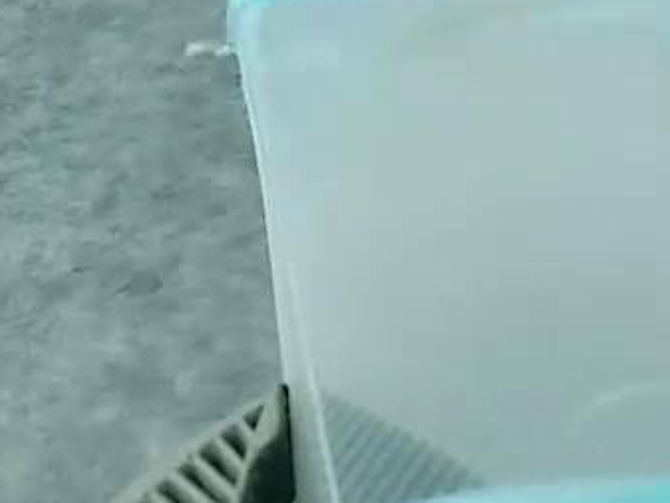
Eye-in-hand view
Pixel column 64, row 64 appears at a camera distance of 256 mm.
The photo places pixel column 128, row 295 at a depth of 213 mm.
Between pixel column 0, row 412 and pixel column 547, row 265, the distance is 123 mm.
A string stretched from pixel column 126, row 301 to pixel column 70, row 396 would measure 26 mm.
